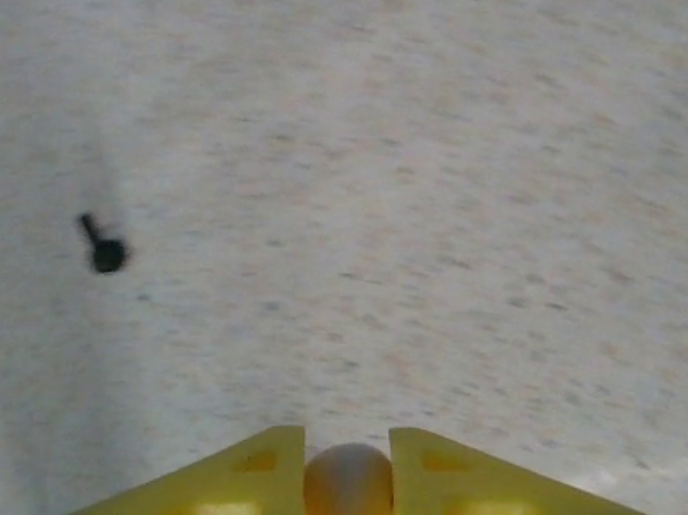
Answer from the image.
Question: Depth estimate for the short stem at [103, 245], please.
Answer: 29.7 centimetres

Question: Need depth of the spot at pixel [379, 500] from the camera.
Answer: 8.6 centimetres

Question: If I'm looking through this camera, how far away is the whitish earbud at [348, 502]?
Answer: 8.5 centimetres

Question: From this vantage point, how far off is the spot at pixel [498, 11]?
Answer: 19.0 centimetres

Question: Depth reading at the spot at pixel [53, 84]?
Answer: 29.4 centimetres

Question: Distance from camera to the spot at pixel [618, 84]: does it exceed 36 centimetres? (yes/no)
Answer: No

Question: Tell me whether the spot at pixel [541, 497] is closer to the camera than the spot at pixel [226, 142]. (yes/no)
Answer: Yes

